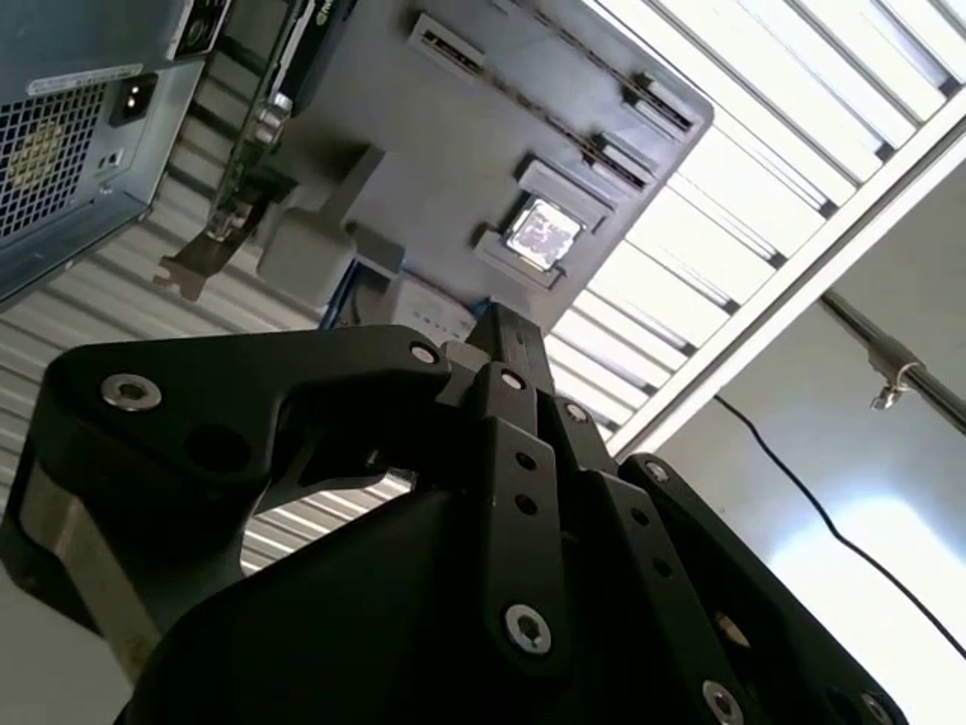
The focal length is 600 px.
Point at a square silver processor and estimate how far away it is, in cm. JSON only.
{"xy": [541, 234], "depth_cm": 34.2}
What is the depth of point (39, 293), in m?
0.382
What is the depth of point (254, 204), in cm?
30.2
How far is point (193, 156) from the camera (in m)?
0.338
